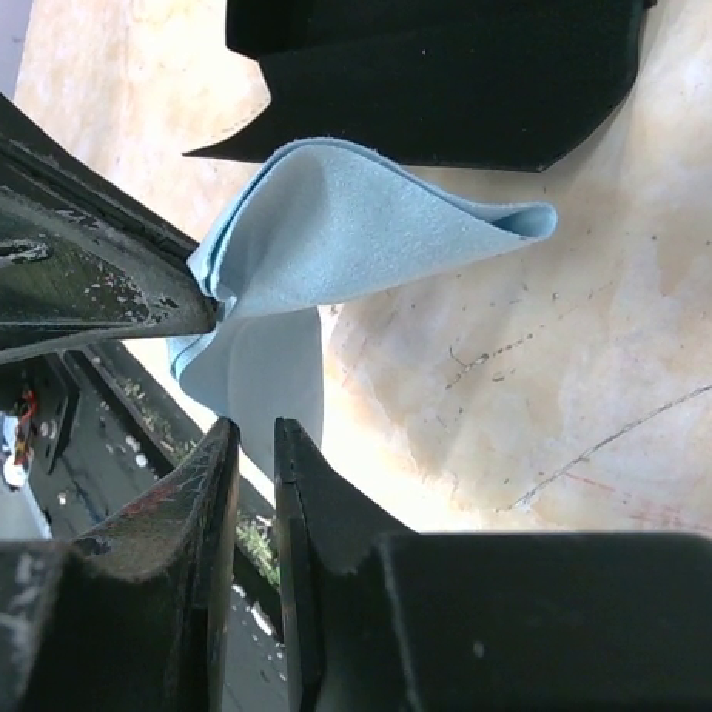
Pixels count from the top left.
* **the light-blue cloth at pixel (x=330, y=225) left or right of hand:** Right.
* **depth of the light-blue cloth:** 4 in.
